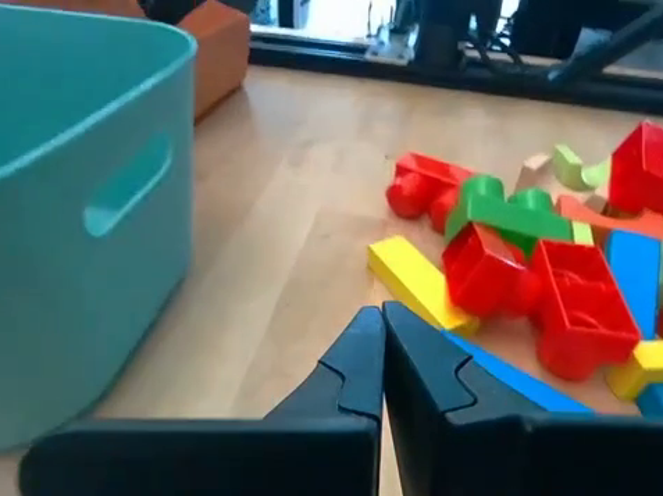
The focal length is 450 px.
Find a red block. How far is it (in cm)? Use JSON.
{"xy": [590, 334], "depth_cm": 18.7}
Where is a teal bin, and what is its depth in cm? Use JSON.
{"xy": [41, 96], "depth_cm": 25.7}
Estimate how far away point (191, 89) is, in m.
0.200
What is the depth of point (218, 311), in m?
0.237
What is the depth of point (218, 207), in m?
0.312
